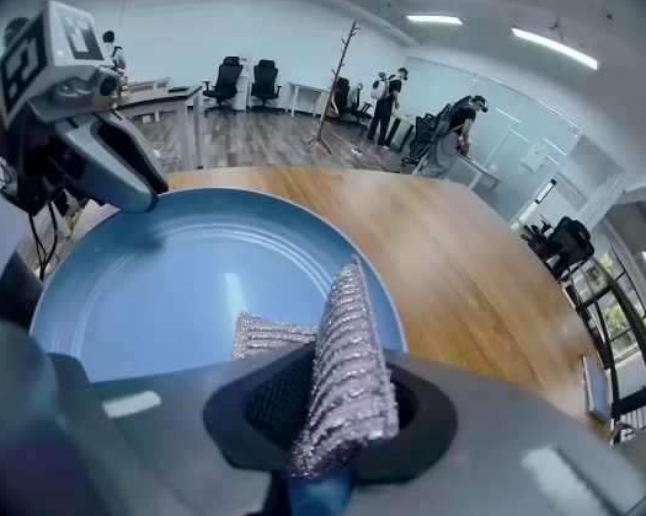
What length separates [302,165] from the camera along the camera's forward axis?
6.643 feet

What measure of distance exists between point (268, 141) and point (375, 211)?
2675 mm

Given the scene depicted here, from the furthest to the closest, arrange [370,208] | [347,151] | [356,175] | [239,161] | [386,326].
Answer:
[347,151], [239,161], [356,175], [370,208], [386,326]

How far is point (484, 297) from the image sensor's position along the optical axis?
0.20 meters

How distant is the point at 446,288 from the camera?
0.19m

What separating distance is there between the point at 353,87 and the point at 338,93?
1.518 feet

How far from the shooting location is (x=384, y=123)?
312.1 centimetres

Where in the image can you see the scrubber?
[343, 349]

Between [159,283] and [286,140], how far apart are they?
114.55 inches

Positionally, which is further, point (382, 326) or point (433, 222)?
point (433, 222)

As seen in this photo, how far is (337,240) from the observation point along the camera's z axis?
0.16m

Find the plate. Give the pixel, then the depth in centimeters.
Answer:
[171,278], 12.5 centimeters

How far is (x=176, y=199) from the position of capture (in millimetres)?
139

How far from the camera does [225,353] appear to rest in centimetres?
10.6

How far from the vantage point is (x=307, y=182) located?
0.26 metres

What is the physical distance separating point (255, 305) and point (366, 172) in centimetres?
32.9

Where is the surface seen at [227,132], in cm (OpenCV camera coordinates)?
(-141.7, -183.3, 224.8)

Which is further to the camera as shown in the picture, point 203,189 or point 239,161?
point 239,161

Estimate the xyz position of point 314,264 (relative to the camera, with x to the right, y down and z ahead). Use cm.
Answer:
(-0.7, 0.6, 15.9)
